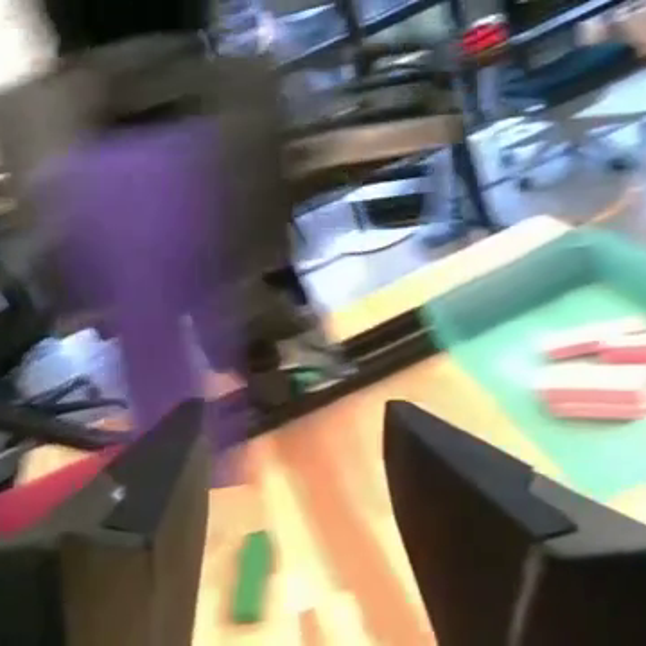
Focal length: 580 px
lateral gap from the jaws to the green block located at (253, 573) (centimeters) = left by 1.6
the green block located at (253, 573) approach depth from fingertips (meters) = 0.276
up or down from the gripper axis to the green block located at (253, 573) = down
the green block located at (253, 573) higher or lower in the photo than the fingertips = lower
